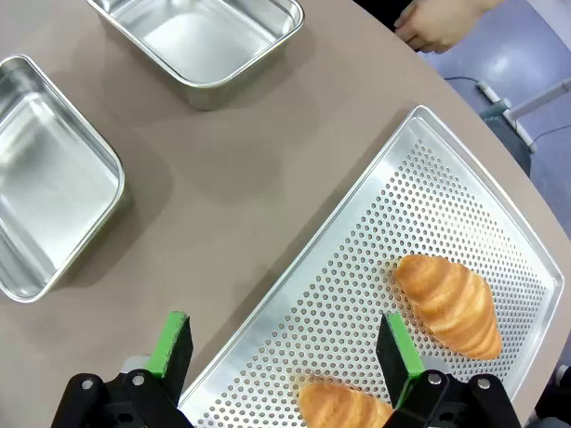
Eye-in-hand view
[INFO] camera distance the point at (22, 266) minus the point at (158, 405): 128 millimeters
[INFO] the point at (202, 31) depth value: 285 millimeters
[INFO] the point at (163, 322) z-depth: 241 millimeters
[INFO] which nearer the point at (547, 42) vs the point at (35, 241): the point at (35, 241)
